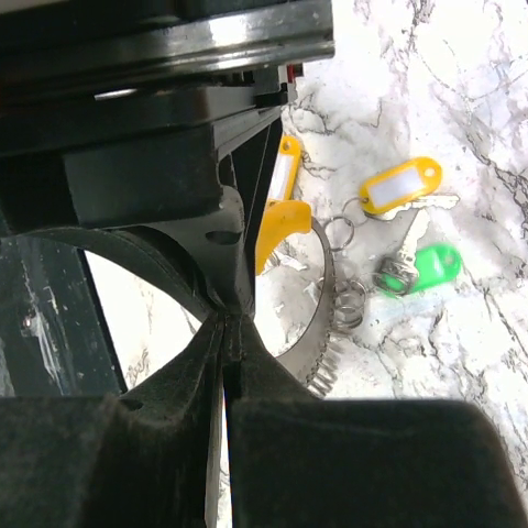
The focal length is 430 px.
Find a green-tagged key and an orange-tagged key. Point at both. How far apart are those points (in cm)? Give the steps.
Green-tagged key: at (439, 263), depth ~ 25.1 cm
Orange-tagged key: at (413, 180), depth ~ 25.1 cm
Offset in the image plane ~ 5.0 cm
Depth offset = 25.1 - 25.1 = 0.0 cm
Distance = sqrt(offset in the image plane**2 + depth offset**2) = sqrt(5.0**2 + 0.0**2) = 5.0 cm
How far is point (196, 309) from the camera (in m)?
0.146
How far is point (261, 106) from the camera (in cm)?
9.9
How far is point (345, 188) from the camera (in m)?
0.271
